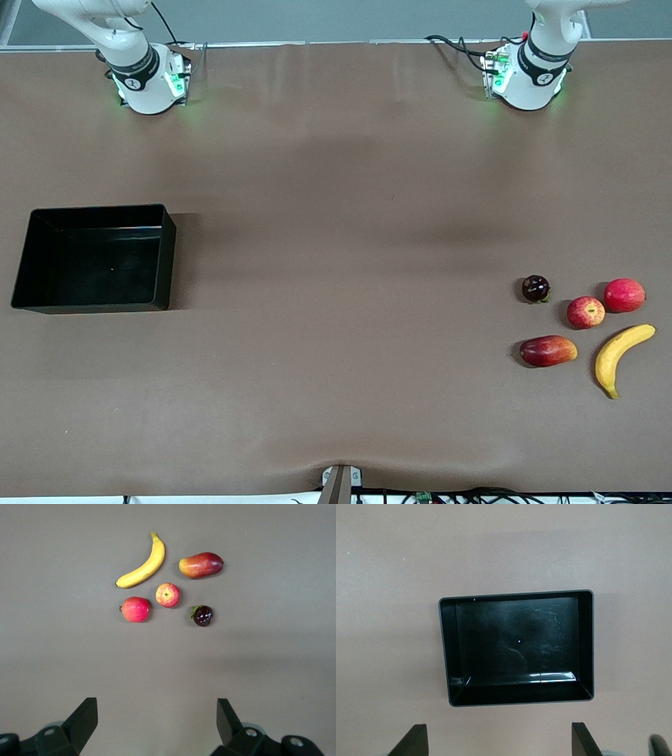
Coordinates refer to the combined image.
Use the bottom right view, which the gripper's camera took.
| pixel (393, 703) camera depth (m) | 0.663 |
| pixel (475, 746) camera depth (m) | 0.663 |
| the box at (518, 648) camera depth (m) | 0.614 |
